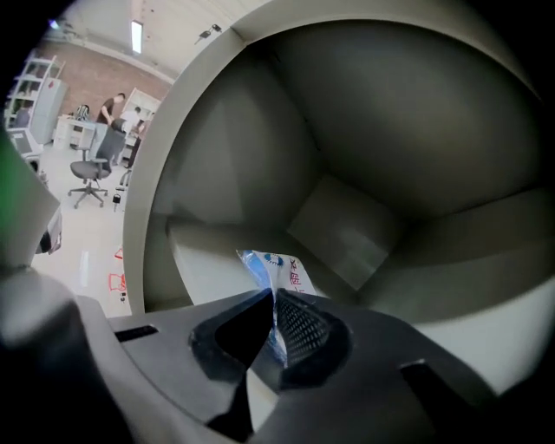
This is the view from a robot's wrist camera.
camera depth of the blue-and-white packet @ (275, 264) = 4.9 inches
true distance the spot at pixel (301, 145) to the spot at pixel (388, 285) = 12.6 inches
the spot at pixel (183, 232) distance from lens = 5.5 inches
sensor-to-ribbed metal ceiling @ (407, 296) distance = No ribbed metal ceiling in this image
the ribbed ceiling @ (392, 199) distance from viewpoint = No ribbed ceiling in view
